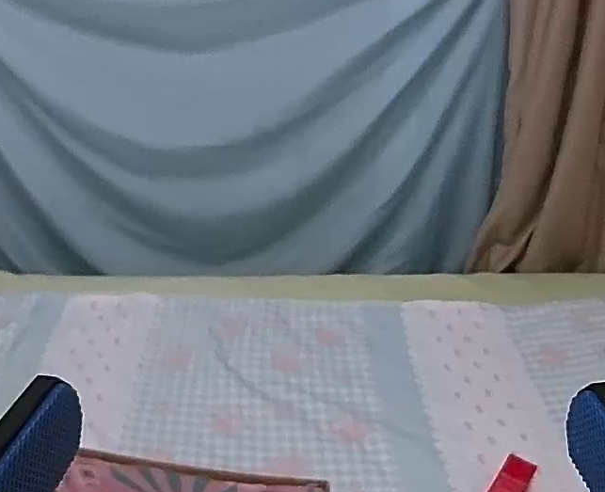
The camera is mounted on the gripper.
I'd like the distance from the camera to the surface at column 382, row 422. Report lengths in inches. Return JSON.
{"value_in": 30.2}

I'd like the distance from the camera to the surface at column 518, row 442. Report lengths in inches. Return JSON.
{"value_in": 28.5}

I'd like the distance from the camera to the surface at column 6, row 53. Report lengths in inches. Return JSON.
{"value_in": 40.7}

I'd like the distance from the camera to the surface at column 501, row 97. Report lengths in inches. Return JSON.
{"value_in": 43.7}

